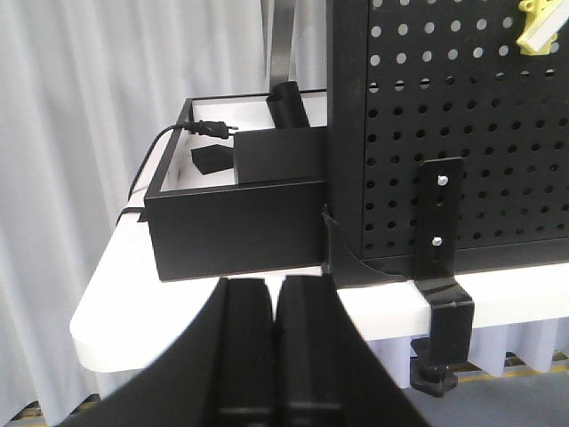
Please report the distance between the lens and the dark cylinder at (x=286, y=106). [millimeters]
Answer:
Approximately 666 millimeters
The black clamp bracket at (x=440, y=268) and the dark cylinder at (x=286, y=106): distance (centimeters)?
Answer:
Approximately 41 centimeters
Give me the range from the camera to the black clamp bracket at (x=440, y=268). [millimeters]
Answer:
Approximately 320 millimeters
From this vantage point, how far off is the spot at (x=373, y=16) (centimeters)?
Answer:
Approximately 26 centimeters
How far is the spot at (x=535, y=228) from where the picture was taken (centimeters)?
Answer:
Approximately 32 centimeters
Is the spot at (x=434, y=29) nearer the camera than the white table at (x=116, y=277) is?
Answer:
Yes
